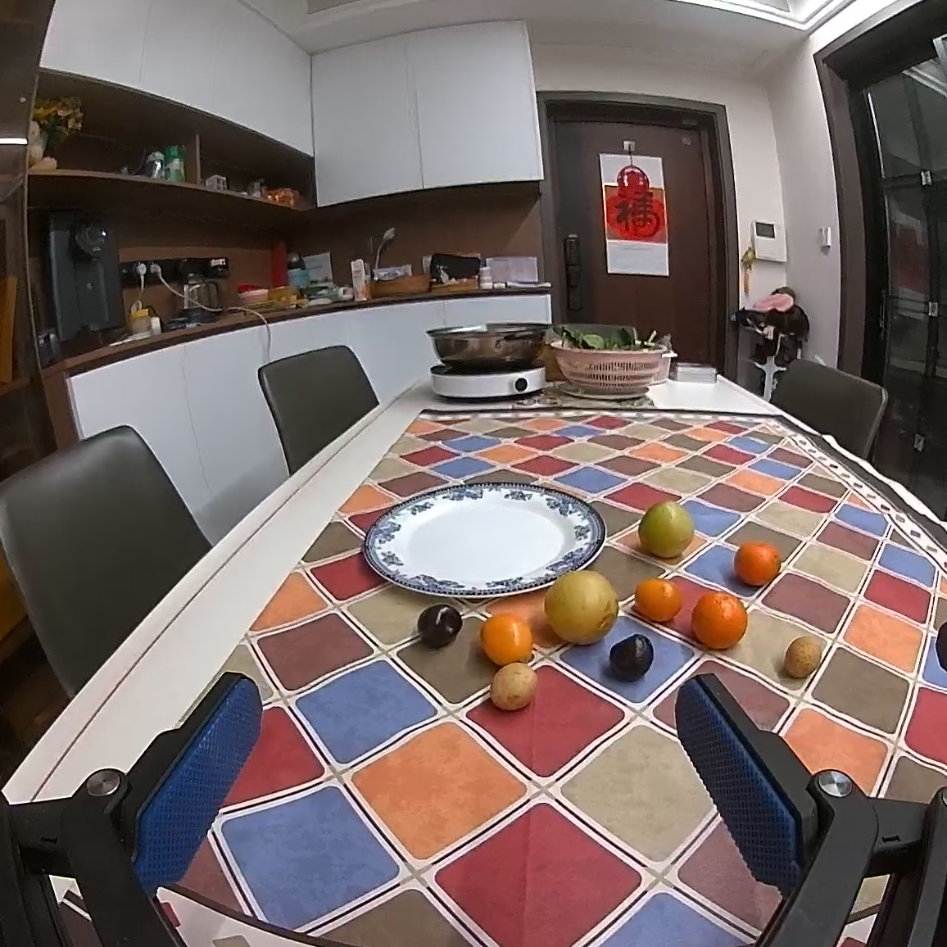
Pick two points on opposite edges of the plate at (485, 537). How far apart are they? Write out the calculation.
Actual span ≈ 21.6 cm
Edges: (364, 539), (604, 539)
Span in pixels = 604 - 364 = 240 px
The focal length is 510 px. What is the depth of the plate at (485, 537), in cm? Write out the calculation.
Depth = focal length × actual span / span in pixels = 510 × 21.6 / 240 = 45.9 cm
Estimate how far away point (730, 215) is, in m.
1.864
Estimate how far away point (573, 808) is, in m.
0.215
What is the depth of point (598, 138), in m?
1.928
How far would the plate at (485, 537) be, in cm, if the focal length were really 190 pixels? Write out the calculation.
Depth = focal length × actual span / span in pixels = 190 × 21.6 / 240 = 17.1 cm
